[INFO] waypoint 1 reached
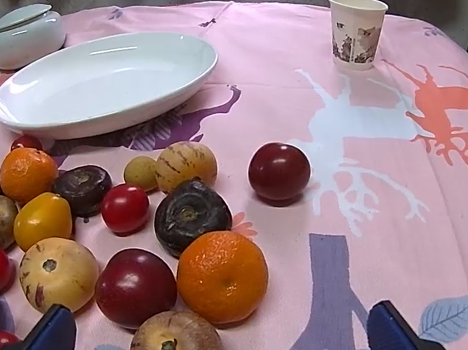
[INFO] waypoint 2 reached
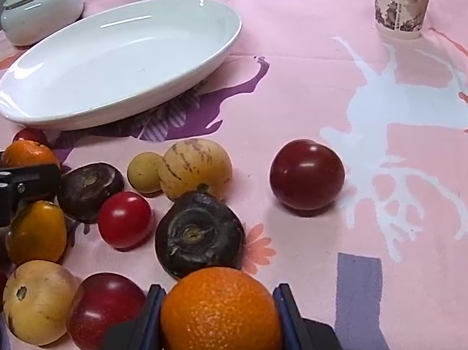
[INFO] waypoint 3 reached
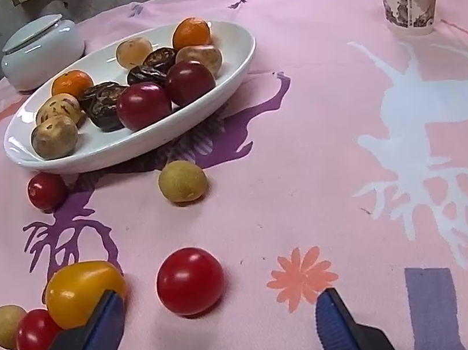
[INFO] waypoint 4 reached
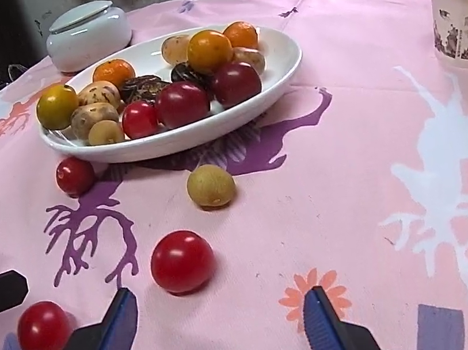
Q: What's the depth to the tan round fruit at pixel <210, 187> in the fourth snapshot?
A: That's 20.5 cm.
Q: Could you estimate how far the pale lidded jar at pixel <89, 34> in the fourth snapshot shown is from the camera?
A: It's roughly 44.3 cm from the lens.
